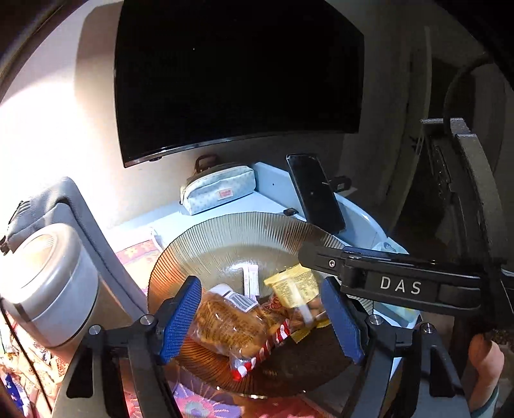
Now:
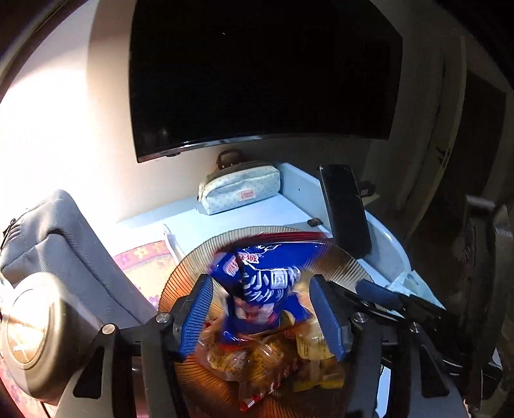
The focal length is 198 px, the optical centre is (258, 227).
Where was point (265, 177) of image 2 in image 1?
[240, 176]
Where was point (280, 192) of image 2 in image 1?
[256, 190]
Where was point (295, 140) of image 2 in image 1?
[267, 141]
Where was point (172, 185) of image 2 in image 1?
[156, 190]
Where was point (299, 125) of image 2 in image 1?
[268, 126]
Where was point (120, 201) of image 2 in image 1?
[109, 208]
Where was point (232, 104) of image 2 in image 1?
[206, 110]
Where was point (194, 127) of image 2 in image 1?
[173, 133]
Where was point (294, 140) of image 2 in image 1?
[266, 141]
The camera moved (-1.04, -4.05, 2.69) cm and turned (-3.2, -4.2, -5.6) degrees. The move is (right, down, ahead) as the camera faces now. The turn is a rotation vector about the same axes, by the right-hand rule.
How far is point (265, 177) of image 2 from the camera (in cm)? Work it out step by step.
In image 1: (240, 176)
Lens distortion: small
Corrected for the turn = (240, 176) rotated by (3.2, 4.2, 5.6) degrees = (260, 163)
Disparity in y = 163 − 177 = -14 px
Pixels from centre = 163 − 227 = -64 px
Depth = (focal length × move down − pixels from centre × move ahead) / disparity = (198 × (-4.05) − (-64) × 2.69) / (-14) = (-801.9 − (-172.16)) / (-14) = -629.74 / (-14) = 45.0 cm
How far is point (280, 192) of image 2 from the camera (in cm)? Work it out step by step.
In image 1: (256, 190)
Lens distortion: small
Corrected for the turn = (256, 190) rotated by (3.2, 4.2, 5.6) degrees = (275, 179)
Disparity in y = 179 − 192 = -13 px
Pixels from centre = 179 − 227 = -48 px
Depth = (focal length × move down − pixels from centre × move ahead) / disparity = (198 × (-4.05) − (-48) × 2.69) / (-13) = (-801.9 − (-129.12)) / (-13) = -672.78 / (-13) = 51.8 cm
